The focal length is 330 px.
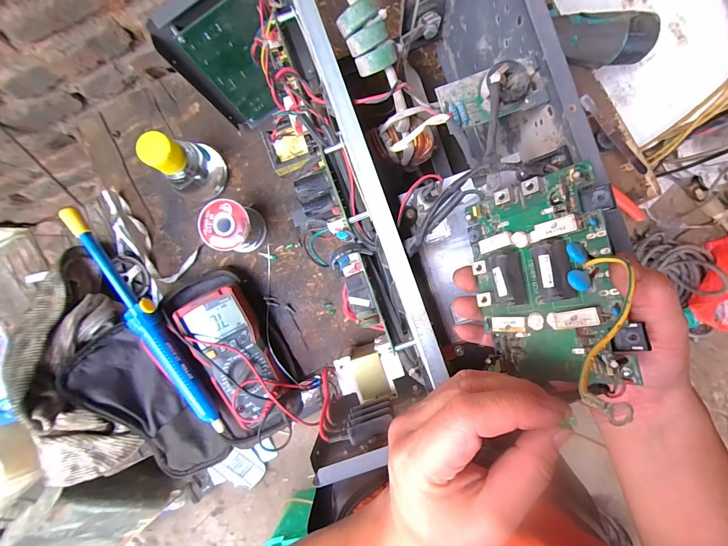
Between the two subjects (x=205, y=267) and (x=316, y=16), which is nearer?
(x=316, y=16)

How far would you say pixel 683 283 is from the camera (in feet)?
3.73

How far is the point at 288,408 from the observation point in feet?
1.45

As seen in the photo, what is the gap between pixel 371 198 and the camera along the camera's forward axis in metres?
0.27

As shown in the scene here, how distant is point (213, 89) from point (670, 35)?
0.55m

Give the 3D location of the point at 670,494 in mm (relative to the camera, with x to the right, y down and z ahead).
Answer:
(202, 146, 218)

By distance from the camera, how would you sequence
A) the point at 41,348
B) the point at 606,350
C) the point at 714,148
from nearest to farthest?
the point at 606,350
the point at 41,348
the point at 714,148

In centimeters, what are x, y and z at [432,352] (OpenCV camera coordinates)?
(5.5, 6.4, 26.4)

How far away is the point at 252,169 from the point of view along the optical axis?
0.47 metres

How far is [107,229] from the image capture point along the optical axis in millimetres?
485

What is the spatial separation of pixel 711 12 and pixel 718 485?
471 mm

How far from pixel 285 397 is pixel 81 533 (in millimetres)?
1357

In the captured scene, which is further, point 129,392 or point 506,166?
point 129,392

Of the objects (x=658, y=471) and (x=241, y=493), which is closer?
(x=658, y=471)

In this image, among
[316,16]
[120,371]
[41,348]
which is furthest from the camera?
[120,371]

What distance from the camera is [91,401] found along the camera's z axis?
409mm

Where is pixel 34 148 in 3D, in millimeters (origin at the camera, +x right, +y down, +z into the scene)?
(-620, -233, 619)

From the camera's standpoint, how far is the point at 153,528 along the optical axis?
4.458 ft

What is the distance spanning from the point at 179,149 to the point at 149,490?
1422 mm

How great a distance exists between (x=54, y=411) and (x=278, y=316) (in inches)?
10.81

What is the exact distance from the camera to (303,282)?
1.552ft

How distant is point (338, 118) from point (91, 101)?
2.033 ft

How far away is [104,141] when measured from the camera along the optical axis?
46.0 cm
